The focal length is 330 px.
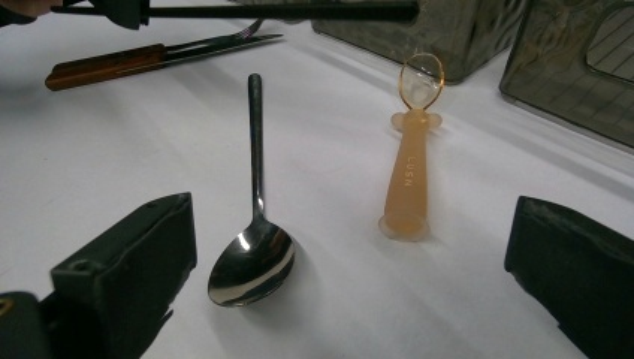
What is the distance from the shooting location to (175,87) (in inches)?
10.14

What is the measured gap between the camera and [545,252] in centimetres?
7.6

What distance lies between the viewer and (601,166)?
0.508 feet

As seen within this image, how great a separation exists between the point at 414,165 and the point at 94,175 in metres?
0.189

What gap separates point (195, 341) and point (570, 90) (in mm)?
212

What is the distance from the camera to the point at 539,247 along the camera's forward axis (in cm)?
7.7

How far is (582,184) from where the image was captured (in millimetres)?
150

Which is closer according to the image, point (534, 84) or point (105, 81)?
point (534, 84)

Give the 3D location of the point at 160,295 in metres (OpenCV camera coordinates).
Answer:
(-0.033, 0.024, 0.068)

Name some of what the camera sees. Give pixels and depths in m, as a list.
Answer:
- steel spoon [254, 253]: 0.130 m
- wooden-handled knife [105, 66]: 0.277 m
- orange baby spoon [410, 172]: 0.149 m

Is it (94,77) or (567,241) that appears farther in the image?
(94,77)

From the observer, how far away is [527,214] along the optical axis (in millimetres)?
78

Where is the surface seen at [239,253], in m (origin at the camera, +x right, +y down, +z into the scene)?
(-0.031, 0.030, 0.132)

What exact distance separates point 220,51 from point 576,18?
24.7 cm

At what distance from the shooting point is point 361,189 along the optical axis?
16.4 centimetres

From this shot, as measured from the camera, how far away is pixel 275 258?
127 millimetres

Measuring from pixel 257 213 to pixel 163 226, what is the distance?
97 mm

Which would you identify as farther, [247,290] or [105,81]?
[105,81]
